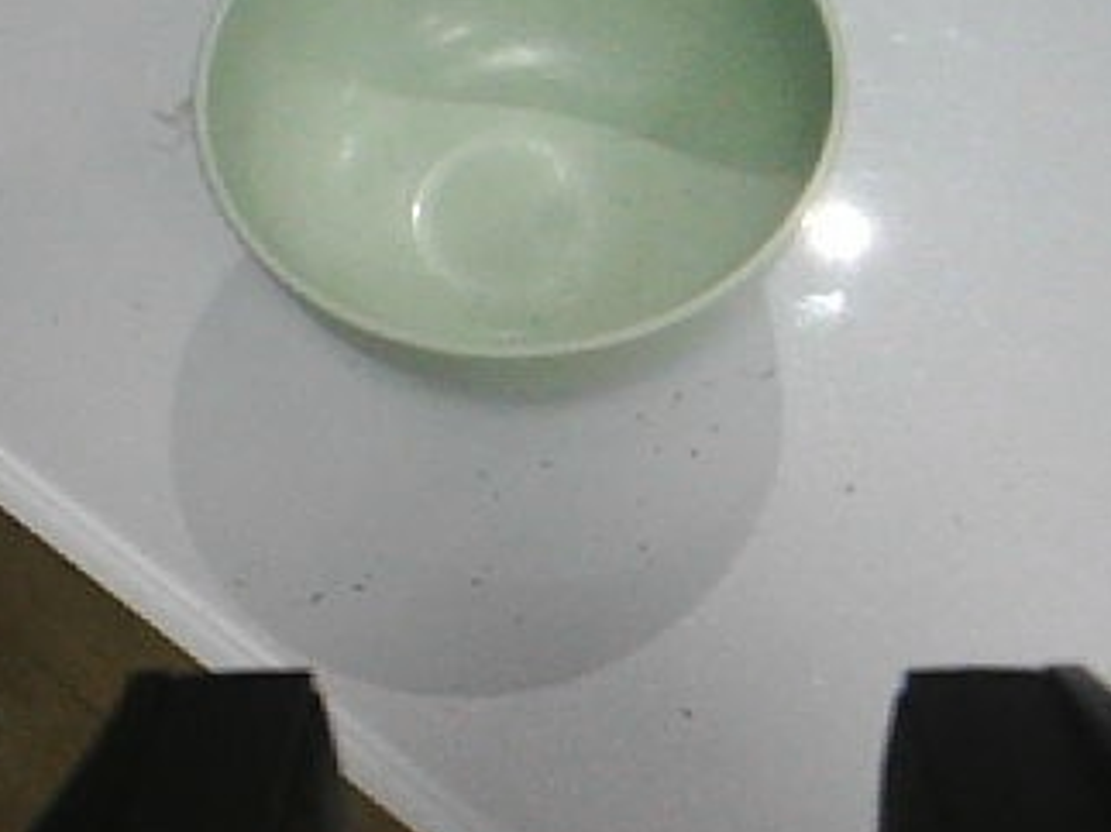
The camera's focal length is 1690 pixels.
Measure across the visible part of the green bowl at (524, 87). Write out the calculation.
Actual size ~ 12.8 cm
Edges: (197, 99), (837, 99)
Apparent size = 837 - 197 = 640 px
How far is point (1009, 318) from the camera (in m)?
0.387
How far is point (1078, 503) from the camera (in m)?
0.364
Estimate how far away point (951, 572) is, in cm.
35.7
